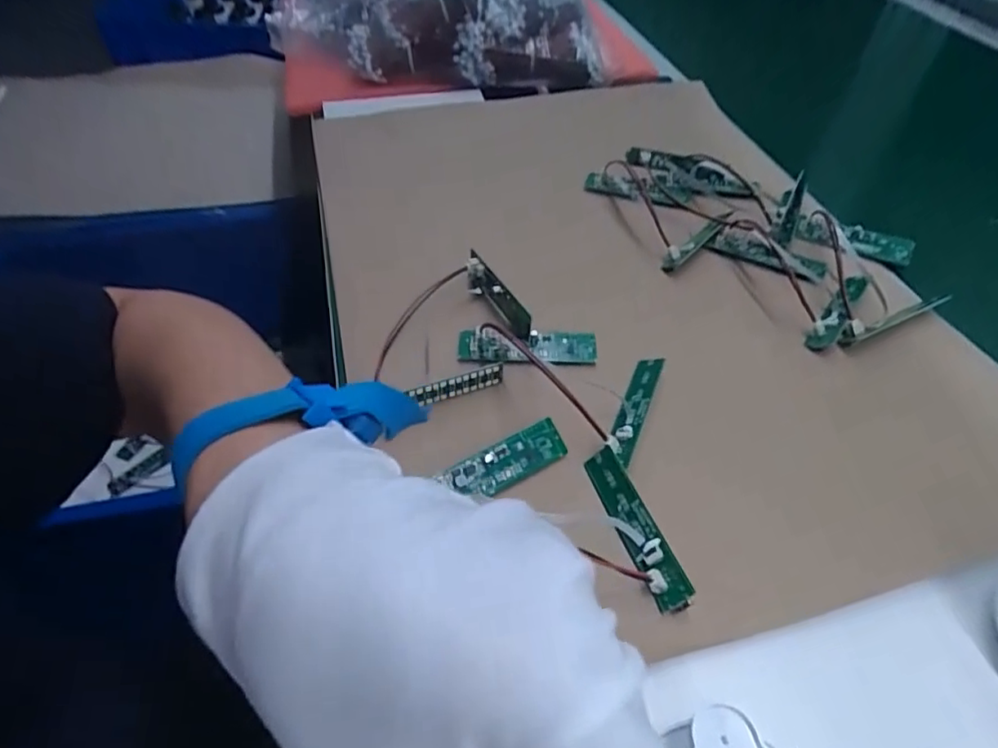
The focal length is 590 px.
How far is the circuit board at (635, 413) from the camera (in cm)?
32.7
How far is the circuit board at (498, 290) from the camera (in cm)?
37.0
